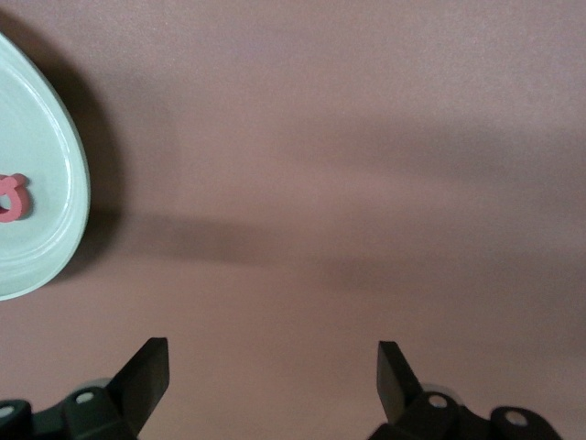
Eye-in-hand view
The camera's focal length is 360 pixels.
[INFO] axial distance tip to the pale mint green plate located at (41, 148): 3.1 inches.
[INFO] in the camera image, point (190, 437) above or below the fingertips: Below.
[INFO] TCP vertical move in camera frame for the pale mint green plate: Up.
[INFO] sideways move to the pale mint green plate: 6.2 inches left.
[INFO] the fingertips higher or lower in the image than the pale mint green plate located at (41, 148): Lower.
